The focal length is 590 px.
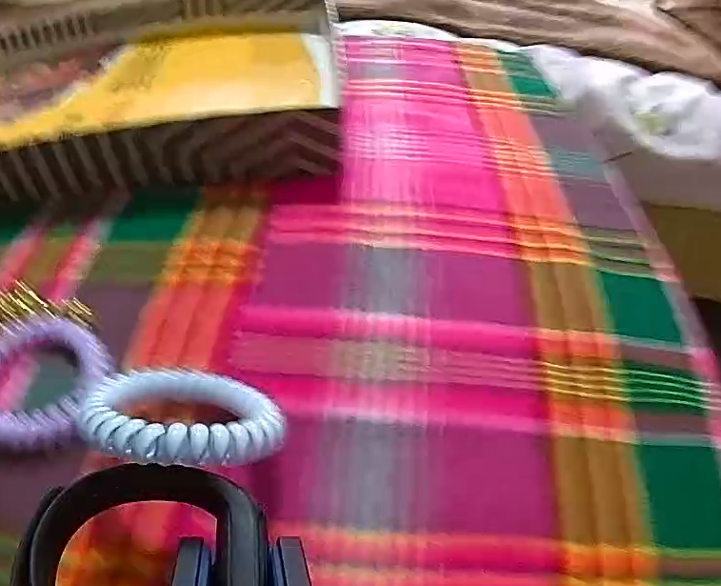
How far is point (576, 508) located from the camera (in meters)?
0.148

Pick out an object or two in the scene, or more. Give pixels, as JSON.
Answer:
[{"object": "black hair band", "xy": [132, 481]}, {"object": "purple coil tie", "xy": [20, 434]}, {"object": "light blue coil tie", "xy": [180, 438]}]

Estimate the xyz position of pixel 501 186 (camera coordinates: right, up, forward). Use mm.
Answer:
(66, 50, 264)

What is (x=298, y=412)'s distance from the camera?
0.548 ft

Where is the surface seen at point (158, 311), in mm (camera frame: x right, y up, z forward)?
(-70, -5, 196)

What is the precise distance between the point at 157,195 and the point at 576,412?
0.629 feet

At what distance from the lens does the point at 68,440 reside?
0.497 ft

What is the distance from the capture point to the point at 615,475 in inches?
6.15

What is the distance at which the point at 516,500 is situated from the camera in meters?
0.149

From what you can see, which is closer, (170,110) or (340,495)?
(340,495)

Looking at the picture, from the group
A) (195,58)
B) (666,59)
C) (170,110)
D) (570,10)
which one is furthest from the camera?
(570,10)

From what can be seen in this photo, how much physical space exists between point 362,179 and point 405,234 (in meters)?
0.043

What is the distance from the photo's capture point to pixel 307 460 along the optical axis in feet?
0.508

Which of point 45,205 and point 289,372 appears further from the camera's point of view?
point 45,205

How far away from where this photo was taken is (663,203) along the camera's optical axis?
57.9 cm

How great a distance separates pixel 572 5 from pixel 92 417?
0.924 meters

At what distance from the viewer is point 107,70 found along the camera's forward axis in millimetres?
366

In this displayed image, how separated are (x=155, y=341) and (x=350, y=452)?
76 millimetres
